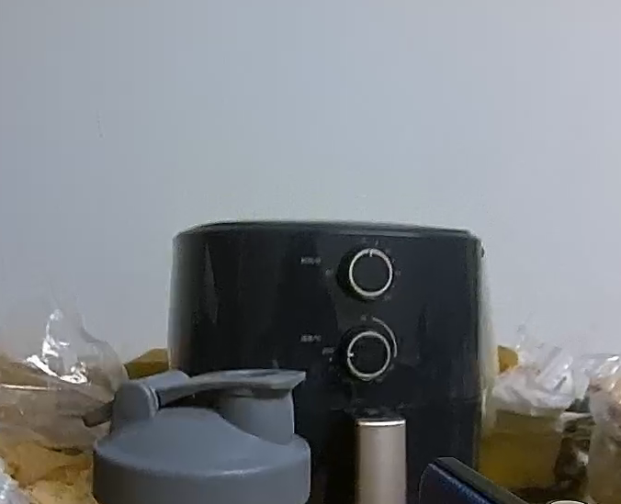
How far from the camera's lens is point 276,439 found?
264mm

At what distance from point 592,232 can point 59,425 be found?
0.84 meters

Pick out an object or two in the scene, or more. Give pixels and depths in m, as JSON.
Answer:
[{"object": "dark air fryer", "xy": [333, 383], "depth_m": 0.466}]

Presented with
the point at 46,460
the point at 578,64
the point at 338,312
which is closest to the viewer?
the point at 338,312

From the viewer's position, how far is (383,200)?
95.8 cm

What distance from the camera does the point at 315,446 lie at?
18.09 inches

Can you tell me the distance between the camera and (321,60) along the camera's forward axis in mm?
946

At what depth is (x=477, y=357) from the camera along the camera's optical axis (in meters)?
0.54

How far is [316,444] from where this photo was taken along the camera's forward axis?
0.46 metres

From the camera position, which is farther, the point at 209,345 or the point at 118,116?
the point at 118,116

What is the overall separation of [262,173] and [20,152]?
0.33m

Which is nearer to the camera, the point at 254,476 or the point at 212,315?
the point at 254,476

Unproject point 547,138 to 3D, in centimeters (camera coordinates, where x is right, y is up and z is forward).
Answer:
(37.8, 18.1, 102.8)

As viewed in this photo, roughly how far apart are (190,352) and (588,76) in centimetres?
86.8

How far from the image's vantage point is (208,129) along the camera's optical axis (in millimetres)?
905

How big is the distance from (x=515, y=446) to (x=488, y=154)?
484 mm

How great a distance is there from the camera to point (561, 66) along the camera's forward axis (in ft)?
3.42

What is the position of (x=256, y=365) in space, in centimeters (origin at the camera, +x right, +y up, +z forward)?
(-3.7, -7.9, 47.3)
